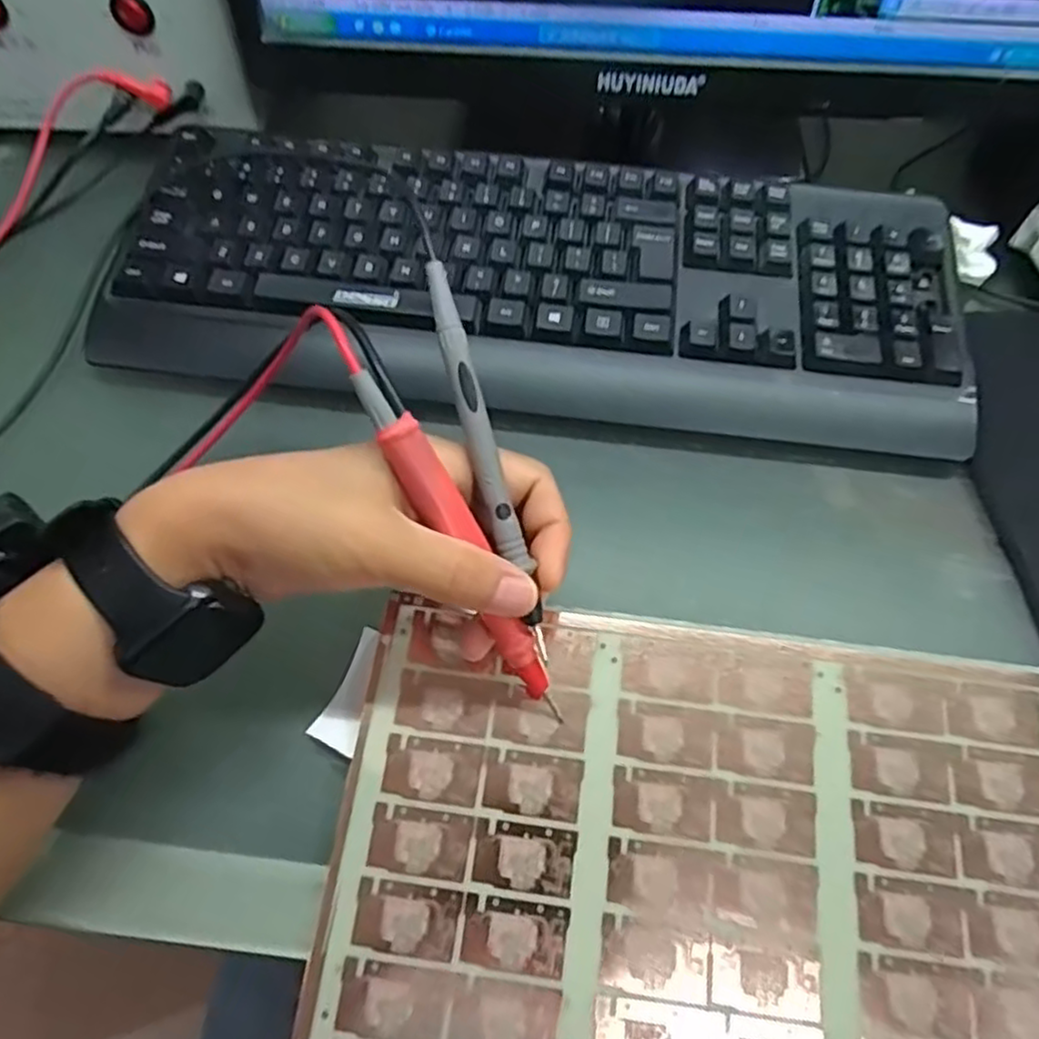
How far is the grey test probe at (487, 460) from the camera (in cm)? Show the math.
Endpoints: (426, 269), (545, 664)
Real size ≈ 14.4 cm
Size in the image = sqrt((545 - 426)^2 + (664 - 269)^2) = 413 px
Focal length ≈ 700 px
Distance = focal length * real size / size in the image = 700 * 14.4 / 413 = 24.4 cm
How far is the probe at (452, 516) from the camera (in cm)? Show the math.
Endpoints: (324, 309), (561, 717)
Real size ≈ 16.5 cm
Size in the image = sqrt((561 - 324)^2 + (717 - 309)^2) = 472 px
Distance = focal length * real size / size in the image = 700 * 16.5 / 472 = 24.5 cm
